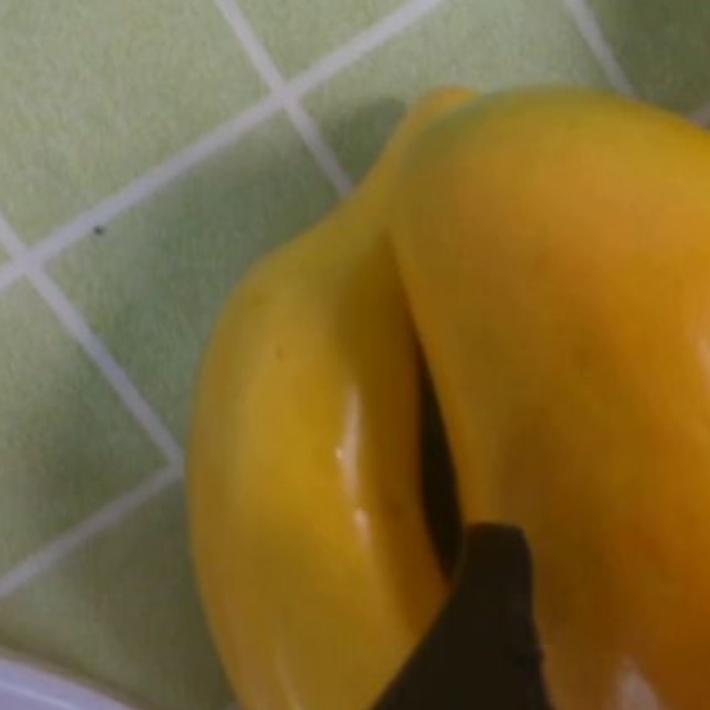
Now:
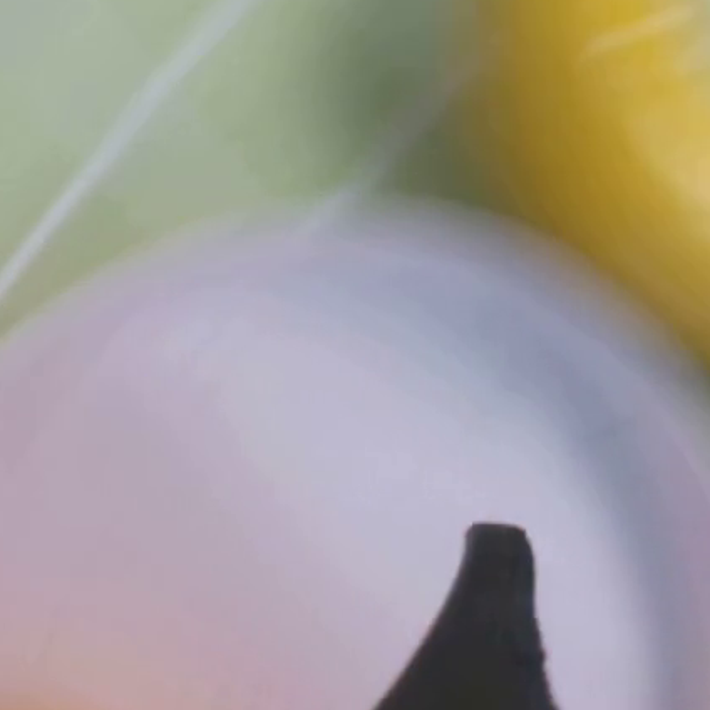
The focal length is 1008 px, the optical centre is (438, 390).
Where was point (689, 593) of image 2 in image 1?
out of view
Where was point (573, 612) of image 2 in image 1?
out of view
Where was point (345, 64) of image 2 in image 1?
[82, 415]
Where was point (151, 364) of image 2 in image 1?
out of view
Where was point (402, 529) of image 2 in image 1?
out of view
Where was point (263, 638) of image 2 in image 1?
out of view
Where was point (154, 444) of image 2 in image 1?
out of view
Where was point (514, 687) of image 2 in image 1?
on the gripper
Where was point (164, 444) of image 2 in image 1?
out of view
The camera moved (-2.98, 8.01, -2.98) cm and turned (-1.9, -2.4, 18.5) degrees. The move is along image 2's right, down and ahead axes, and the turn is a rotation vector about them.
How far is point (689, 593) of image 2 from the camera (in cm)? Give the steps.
In image 1: out of view, so can't triangulate
Depth by eye ≈ 21.9 cm
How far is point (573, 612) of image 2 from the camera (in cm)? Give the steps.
In image 1: out of view, so can't triangulate
Depth by eye ≈ 22.2 cm
